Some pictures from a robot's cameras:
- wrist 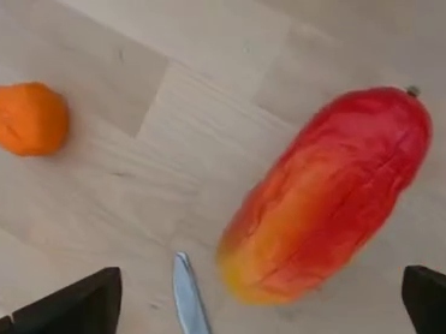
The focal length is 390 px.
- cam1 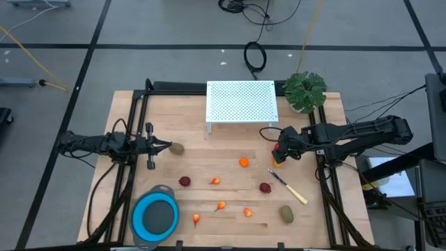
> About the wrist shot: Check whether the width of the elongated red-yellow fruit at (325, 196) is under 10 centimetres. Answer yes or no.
yes
